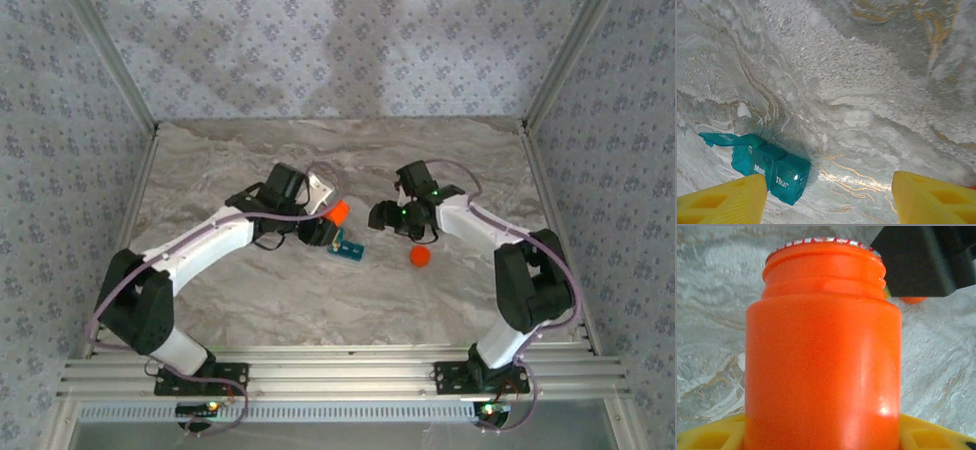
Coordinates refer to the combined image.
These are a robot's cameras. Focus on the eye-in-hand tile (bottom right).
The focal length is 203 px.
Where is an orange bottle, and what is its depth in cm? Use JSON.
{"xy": [821, 371], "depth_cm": 5.1}
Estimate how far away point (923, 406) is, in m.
0.259
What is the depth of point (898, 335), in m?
0.062
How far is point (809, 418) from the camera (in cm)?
5.1
